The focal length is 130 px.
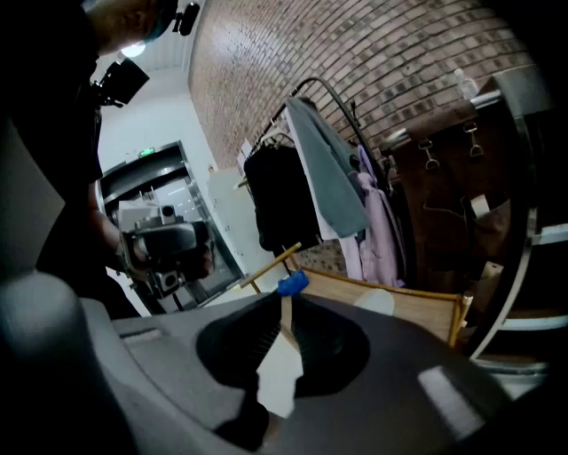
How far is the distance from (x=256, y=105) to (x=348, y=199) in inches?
51.36

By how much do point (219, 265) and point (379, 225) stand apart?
2989mm

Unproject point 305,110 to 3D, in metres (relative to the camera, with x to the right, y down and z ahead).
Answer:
(0.073, -0.431, 0.400)

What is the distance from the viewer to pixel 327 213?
41.6 cm

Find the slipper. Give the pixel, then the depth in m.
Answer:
(379, 303), 0.305 m

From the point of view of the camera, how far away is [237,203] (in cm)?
179.9

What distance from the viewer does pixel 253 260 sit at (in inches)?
77.16

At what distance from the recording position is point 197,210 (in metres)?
2.370

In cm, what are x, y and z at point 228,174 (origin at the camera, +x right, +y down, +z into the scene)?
(-80.3, -74.0, 172.5)

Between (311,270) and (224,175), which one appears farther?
(224,175)

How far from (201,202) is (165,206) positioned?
267.8cm

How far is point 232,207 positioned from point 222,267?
1.595 meters

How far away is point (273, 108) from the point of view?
0.881m

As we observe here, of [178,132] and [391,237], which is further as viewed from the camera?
[178,132]

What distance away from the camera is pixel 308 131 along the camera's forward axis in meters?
0.354

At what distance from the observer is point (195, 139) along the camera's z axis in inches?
87.66

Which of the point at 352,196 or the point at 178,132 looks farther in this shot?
the point at 178,132

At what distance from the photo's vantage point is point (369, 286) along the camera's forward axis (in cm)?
37.6
